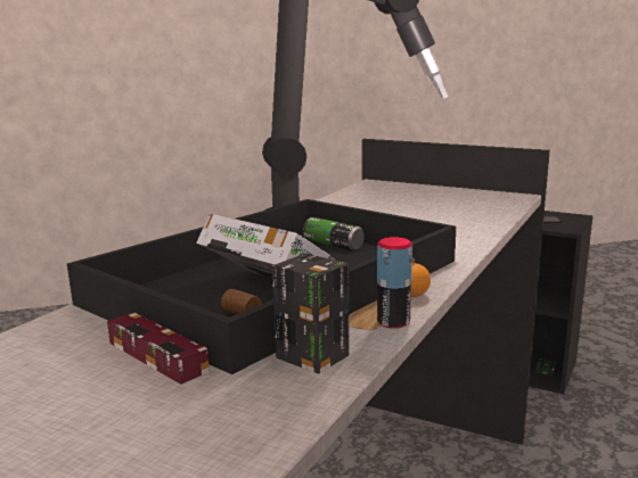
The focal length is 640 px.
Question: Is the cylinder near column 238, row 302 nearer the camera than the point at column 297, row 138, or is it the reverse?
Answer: The cylinder near column 238, row 302

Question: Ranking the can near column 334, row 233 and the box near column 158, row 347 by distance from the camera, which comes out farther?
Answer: The can

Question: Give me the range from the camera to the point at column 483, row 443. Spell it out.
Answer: Two hundred eleven centimetres

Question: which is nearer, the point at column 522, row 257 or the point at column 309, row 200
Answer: The point at column 309, row 200

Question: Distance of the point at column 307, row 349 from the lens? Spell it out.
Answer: Eighty-six centimetres

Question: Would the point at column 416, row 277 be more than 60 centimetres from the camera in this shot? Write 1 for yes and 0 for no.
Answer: 1

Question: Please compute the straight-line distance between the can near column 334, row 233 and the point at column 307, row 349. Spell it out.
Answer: Fifty-three centimetres

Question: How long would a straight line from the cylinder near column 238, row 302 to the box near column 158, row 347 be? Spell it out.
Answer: Eighteen centimetres

